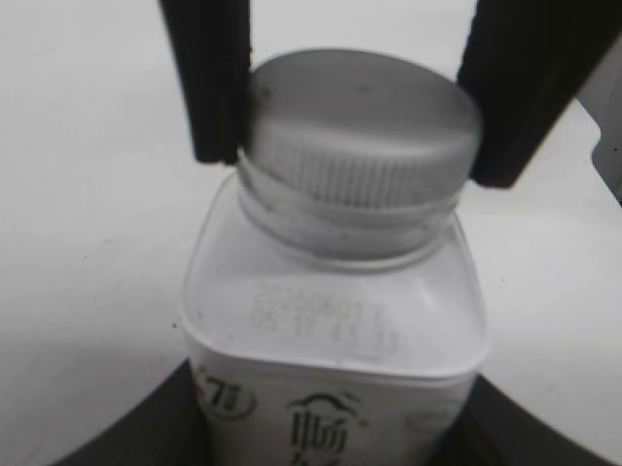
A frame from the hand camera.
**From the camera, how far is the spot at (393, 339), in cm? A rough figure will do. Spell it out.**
seven centimetres

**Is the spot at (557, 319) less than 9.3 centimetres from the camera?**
no

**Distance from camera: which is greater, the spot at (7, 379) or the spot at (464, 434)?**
the spot at (7, 379)

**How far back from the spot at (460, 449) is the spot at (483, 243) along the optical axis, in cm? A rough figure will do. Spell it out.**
fifteen centimetres

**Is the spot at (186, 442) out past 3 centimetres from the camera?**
yes

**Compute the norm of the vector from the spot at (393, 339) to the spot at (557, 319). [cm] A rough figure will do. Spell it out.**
fifteen centimetres

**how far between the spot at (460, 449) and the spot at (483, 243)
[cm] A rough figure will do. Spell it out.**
sixteen centimetres

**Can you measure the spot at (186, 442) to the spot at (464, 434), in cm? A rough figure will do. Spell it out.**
four centimetres

